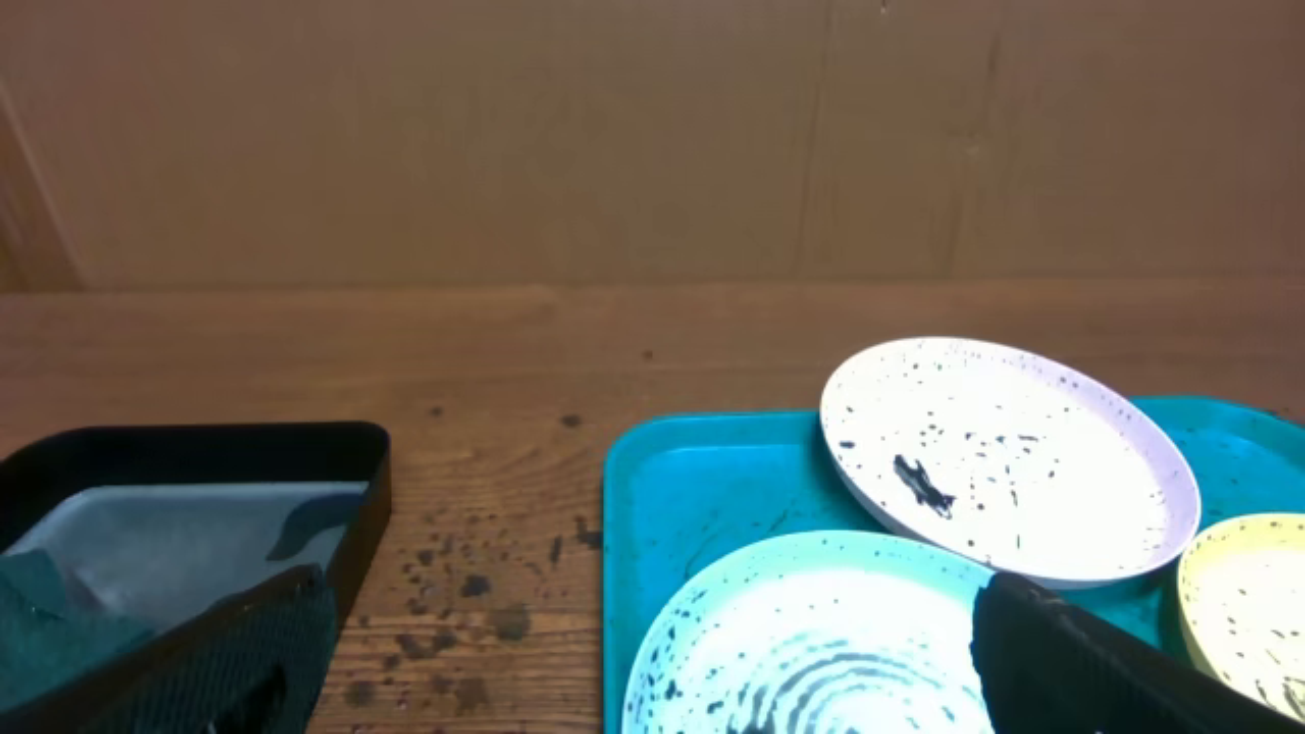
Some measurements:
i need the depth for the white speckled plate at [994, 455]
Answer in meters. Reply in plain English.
0.37 meters, roughly.
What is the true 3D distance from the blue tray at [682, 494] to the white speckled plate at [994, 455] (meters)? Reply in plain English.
Somewhere around 0.18 meters.
